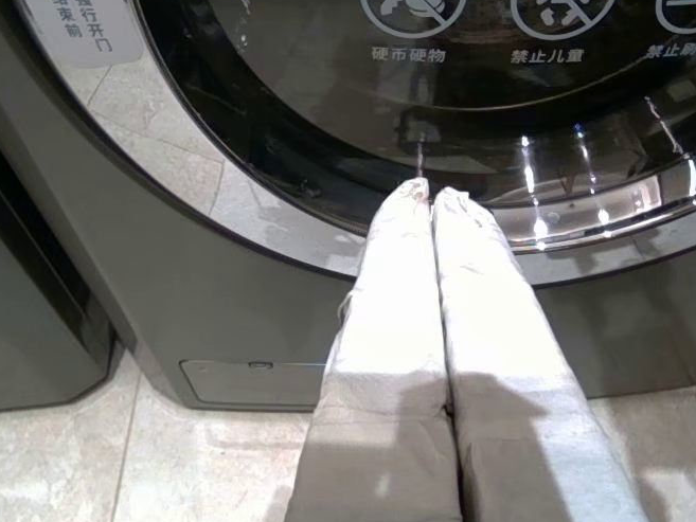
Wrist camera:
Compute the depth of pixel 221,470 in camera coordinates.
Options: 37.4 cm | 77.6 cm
77.6 cm
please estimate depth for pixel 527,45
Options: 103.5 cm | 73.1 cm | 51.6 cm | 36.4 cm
36.4 cm
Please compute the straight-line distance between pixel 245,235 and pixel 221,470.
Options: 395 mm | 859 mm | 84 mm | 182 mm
395 mm
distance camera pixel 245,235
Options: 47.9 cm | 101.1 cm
47.9 cm
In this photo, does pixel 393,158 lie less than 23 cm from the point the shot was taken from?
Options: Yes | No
No
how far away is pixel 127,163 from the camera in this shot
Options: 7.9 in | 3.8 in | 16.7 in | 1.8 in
16.7 in
